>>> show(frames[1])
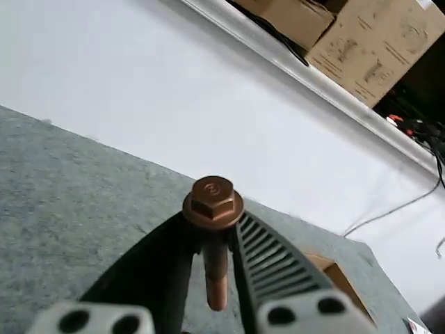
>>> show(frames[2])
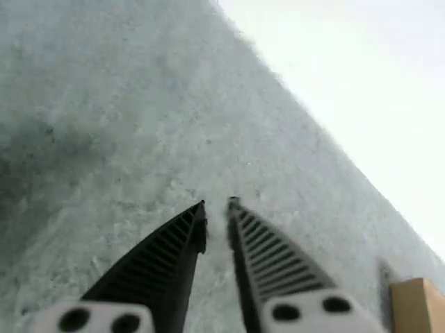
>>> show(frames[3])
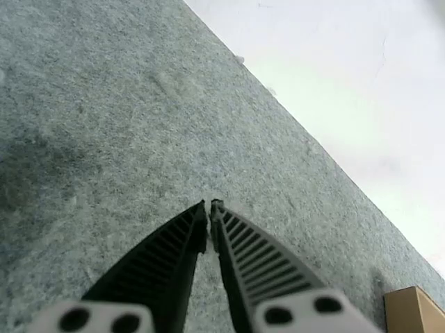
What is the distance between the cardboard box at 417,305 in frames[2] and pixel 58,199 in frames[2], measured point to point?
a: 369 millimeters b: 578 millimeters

a

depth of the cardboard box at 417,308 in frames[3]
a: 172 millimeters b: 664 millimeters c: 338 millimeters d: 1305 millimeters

c

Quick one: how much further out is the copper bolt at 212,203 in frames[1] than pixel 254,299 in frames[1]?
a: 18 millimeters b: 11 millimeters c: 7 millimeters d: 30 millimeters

d

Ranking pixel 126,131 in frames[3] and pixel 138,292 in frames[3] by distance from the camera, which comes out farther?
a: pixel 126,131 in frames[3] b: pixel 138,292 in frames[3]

a

